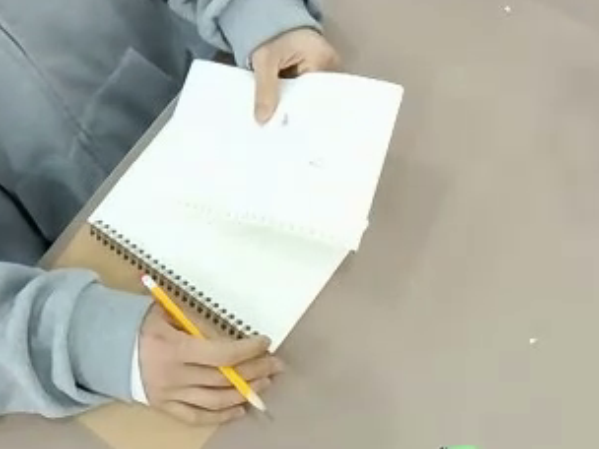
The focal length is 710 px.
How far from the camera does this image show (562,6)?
66.9cm

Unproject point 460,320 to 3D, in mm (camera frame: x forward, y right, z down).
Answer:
(570, 132, 76)

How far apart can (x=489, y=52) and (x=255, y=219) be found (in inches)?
11.03

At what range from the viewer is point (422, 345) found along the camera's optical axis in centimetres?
56.4

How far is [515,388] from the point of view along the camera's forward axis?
1.792 ft

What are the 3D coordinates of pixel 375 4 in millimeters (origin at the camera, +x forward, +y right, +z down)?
(682, 79, -216)

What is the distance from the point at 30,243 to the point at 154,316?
9.97 inches

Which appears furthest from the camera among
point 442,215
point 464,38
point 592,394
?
point 464,38

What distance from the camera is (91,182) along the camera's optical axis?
0.699 m

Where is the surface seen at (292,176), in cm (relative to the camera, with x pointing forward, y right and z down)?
(58.0, -0.5, -3.9)

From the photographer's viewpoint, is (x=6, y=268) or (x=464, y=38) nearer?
(x=6, y=268)

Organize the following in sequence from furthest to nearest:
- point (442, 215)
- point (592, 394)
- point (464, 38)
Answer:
point (464, 38)
point (442, 215)
point (592, 394)

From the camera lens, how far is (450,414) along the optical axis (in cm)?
54.3

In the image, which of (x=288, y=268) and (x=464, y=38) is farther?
(x=464, y=38)

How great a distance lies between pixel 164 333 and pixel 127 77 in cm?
28.7

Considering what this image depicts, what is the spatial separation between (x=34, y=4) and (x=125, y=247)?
0.227 m

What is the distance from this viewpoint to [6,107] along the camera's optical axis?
0.584 m

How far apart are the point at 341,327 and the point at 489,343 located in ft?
0.401

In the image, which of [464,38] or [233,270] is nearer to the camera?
[233,270]

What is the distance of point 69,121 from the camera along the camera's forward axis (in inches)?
25.26

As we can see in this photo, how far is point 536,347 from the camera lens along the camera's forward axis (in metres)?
0.557

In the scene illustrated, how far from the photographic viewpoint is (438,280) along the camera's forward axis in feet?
1.909

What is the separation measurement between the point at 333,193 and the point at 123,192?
0.197m
